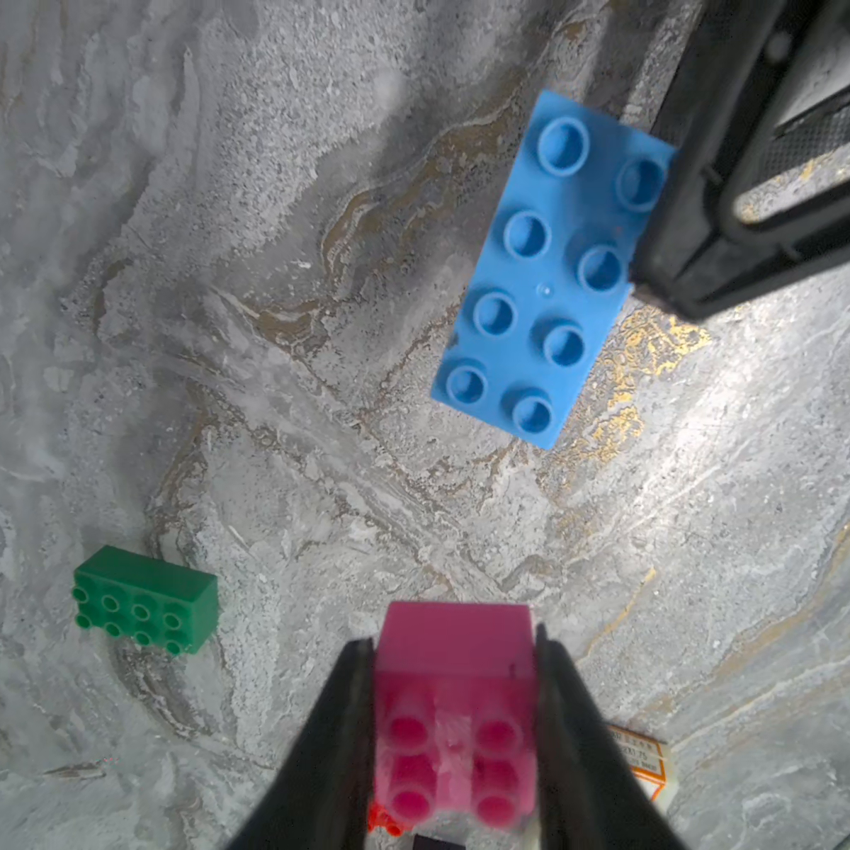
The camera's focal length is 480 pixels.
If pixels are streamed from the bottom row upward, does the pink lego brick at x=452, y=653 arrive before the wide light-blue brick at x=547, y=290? yes
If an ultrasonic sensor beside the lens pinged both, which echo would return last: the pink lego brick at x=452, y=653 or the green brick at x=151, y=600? the green brick
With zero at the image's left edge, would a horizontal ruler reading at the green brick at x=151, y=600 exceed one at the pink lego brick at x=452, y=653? no
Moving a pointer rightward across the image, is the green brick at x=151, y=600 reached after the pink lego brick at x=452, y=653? no
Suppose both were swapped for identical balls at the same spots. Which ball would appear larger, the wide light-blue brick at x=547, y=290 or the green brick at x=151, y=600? the wide light-blue brick
